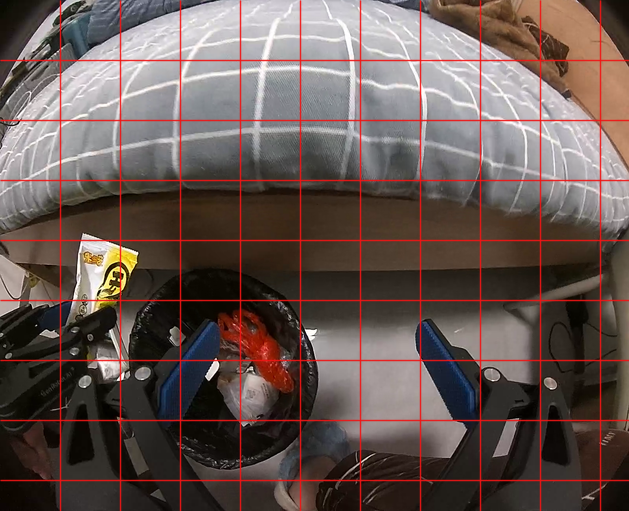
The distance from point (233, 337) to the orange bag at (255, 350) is 2 in.
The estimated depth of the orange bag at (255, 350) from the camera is 15 in.
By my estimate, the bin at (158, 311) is 12 in from the camera.
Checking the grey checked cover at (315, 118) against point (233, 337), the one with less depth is the grey checked cover at (315, 118).
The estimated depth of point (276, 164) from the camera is 5 in.
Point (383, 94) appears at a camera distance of 4 in.
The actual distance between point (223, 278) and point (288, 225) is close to 6 in.
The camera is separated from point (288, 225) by 9 in.
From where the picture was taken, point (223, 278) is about 12 in away.
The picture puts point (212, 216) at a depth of 8 in.
